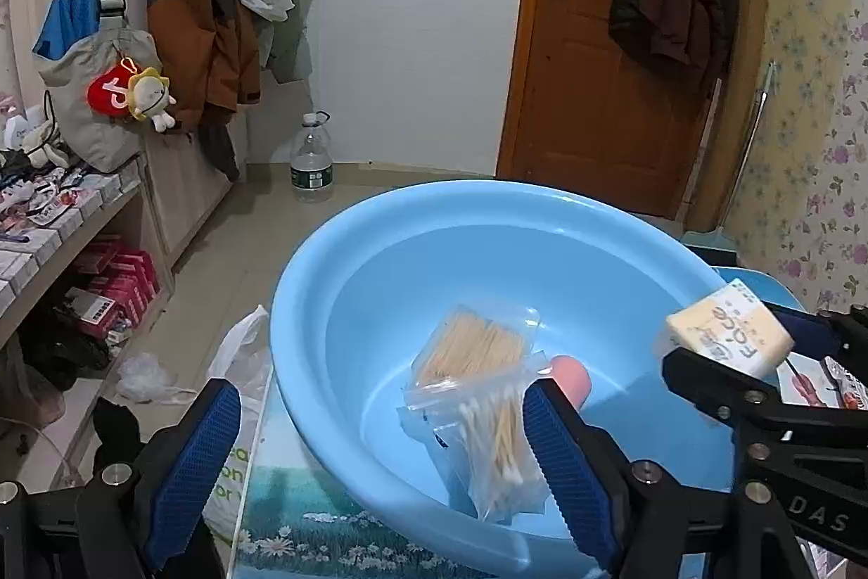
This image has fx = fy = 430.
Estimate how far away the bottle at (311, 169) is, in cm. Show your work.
Actual span ≈ 32.8 cm
Endpoints: (311, 112), (311, 201)
Span in pixels = 201 − 112 = 89 px
Depth = focal length × actual span ÷ span in pixels = 430 × 32.8 ÷ 89 = 158.5 cm
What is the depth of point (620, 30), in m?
1.200
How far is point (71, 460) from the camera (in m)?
0.660
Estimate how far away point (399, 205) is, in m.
0.267
